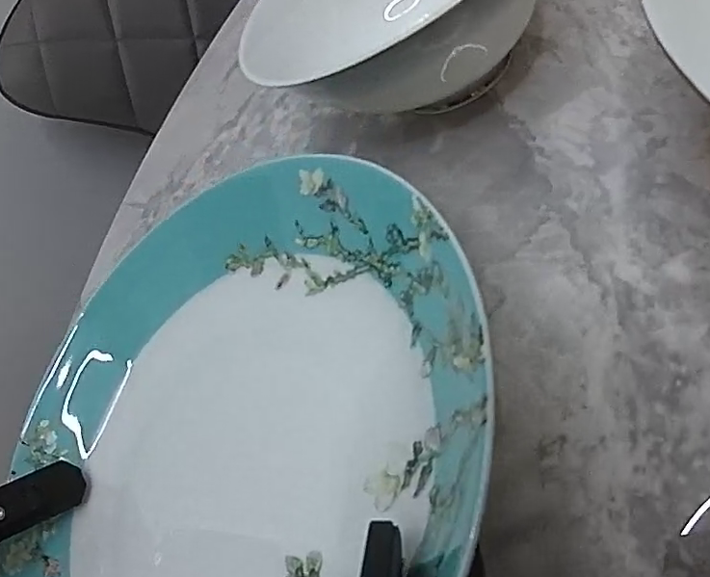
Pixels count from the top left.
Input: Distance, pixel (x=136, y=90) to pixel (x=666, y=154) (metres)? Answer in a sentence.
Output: The segment joining pixel (x=136, y=90) and pixel (x=666, y=154) has a length of 0.655 m.
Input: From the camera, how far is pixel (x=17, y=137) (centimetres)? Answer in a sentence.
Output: Looking through the camera, pixel (x=17, y=137) is about 70.9 cm away.
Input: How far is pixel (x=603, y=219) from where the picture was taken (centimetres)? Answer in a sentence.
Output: The distance from the camera to pixel (x=603, y=219) is 15.8 cm.
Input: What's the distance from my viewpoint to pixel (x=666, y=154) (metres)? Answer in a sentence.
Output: In this image, the depth of pixel (x=666, y=154) is roughly 0.154 m.
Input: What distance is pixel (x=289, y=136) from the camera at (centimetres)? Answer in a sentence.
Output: The distance between the lens and pixel (x=289, y=136) is 27.9 cm.
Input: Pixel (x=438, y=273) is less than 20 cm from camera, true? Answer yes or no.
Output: yes
